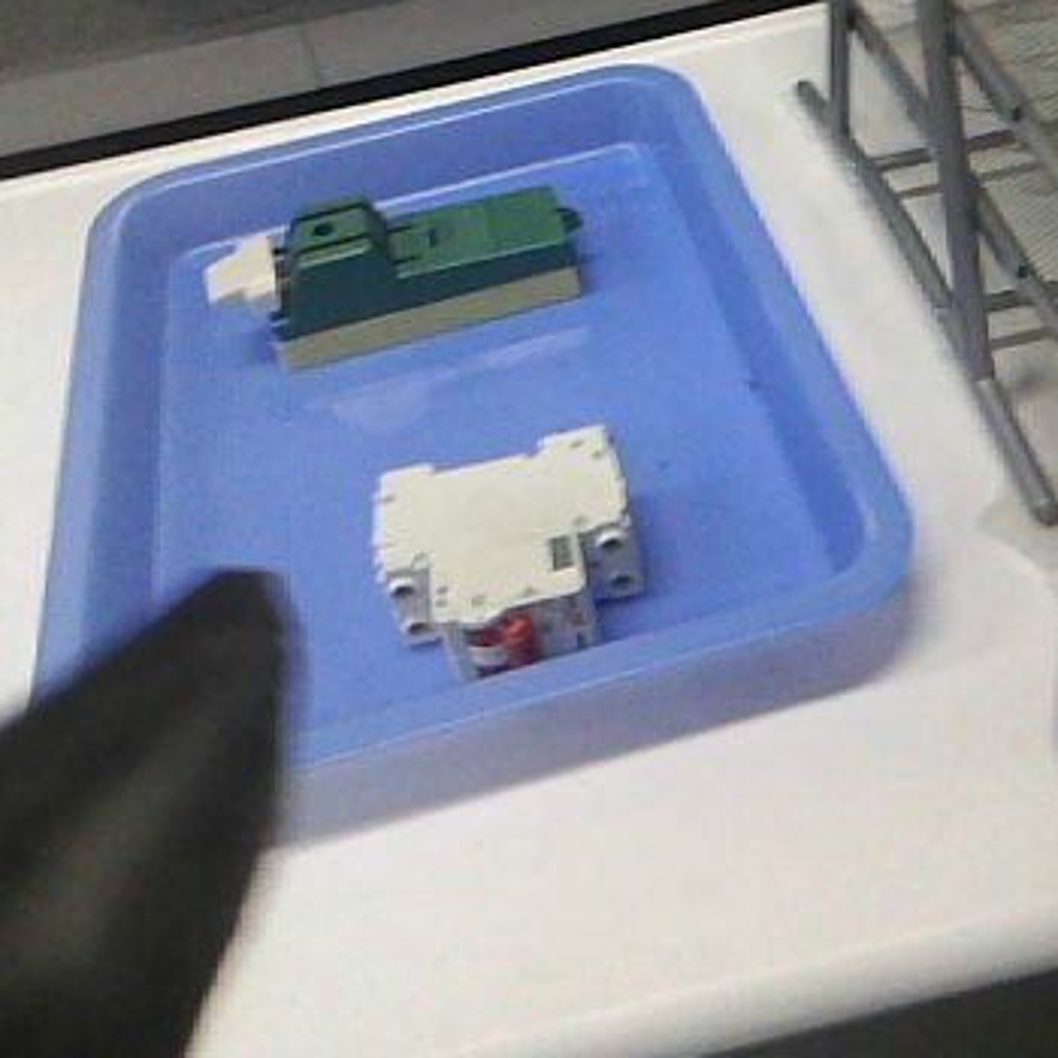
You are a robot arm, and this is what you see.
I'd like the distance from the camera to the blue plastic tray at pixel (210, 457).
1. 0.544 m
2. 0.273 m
1
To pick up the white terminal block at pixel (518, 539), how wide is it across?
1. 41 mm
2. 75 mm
2
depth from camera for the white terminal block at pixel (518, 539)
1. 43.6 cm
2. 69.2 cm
1
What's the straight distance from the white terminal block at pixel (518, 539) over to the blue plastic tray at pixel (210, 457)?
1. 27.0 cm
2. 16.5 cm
2
